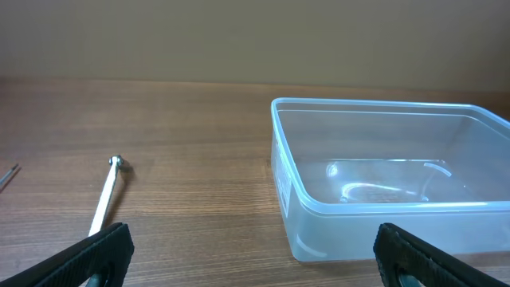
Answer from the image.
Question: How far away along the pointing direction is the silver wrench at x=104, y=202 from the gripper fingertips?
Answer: 0.157 metres

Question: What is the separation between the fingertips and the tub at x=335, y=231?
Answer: 0.145 metres

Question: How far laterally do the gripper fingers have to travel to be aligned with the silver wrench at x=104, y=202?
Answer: Left 0.168 metres

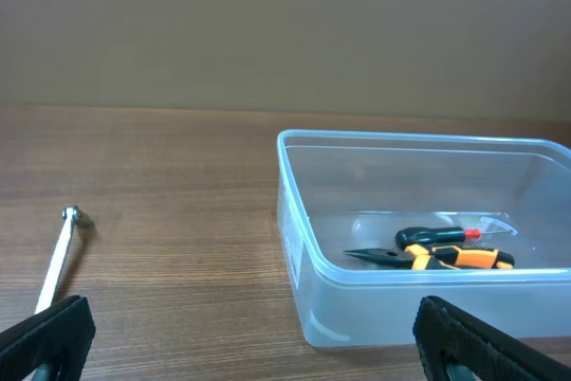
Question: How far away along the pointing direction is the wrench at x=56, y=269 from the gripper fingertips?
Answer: 0.157 metres

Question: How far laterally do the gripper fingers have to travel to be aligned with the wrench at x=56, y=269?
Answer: Left 0.168 metres

